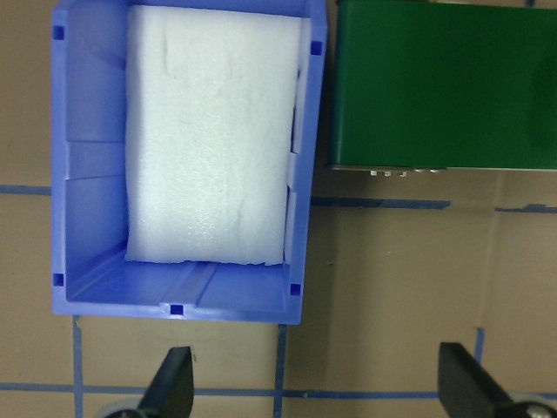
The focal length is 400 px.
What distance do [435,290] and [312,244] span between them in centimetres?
16.5

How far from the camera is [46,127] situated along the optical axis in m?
0.441

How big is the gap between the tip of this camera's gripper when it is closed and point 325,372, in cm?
36.8

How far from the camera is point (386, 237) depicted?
18.82 inches

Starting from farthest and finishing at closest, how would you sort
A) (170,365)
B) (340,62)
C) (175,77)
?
(175,77) > (340,62) > (170,365)

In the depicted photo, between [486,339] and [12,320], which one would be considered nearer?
[12,320]

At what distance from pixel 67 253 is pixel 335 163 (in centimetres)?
25.5

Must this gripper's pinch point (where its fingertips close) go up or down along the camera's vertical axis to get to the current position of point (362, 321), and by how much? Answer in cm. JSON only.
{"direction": "down", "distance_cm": 7.8}

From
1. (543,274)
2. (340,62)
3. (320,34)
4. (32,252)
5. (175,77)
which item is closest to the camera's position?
(320,34)

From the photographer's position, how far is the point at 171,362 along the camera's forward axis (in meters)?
0.132

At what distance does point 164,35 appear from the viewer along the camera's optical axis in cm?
40.2

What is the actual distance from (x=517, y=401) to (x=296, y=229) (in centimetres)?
41.1

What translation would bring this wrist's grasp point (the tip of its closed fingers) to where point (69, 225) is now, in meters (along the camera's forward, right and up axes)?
(0.193, -0.198, 0.045)

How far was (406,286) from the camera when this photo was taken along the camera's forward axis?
489mm

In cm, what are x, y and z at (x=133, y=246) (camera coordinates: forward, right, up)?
(42.8, -15.6, -3.8)

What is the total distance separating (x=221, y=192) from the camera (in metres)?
0.425

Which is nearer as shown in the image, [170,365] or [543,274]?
[170,365]

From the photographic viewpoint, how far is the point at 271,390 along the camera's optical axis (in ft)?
1.630

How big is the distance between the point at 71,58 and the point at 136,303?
216 millimetres

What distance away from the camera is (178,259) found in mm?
432

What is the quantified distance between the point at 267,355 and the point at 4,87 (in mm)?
421

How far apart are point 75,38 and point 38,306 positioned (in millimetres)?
304

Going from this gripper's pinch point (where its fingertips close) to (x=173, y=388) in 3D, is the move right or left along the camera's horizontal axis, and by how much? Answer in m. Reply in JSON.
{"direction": "left", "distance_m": 0.045}

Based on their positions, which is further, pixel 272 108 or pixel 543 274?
pixel 543 274

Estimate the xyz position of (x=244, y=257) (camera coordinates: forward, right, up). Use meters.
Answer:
(0.436, -0.040, -0.050)

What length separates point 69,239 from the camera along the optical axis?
35.3 cm

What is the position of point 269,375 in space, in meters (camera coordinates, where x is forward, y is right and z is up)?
(0.494, -0.014, -0.202)
